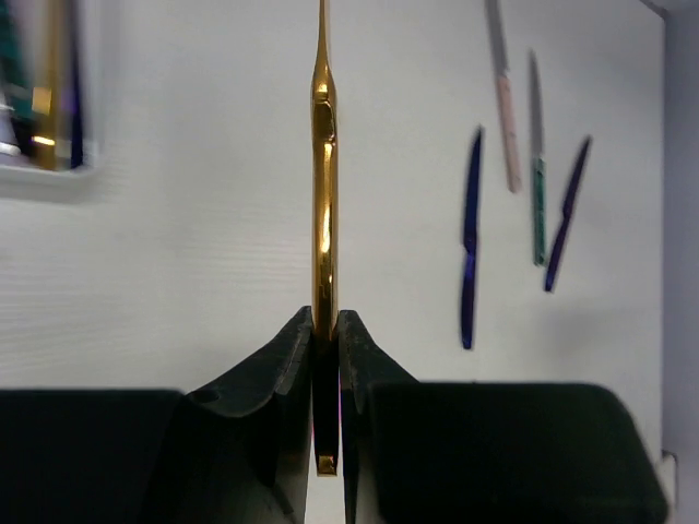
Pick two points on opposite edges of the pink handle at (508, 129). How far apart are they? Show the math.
Physical span ≈ 11.9 cm
Endpoints: (502, 75), (515, 192)
Span in the image = √((515 - 502)² + (192 - 75)²) = 118 px
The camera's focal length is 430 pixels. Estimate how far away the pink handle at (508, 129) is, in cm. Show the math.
Distance = focal length · physical span / span in the image = 430 · 11.9 / 118 = 43.4 cm
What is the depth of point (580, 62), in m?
0.52
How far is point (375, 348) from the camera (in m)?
0.10
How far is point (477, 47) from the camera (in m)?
0.41
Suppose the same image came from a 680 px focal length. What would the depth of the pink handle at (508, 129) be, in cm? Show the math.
Distance = focal length · physical span / span in the image = 680 · 11.9 / 118 = 68.6 cm
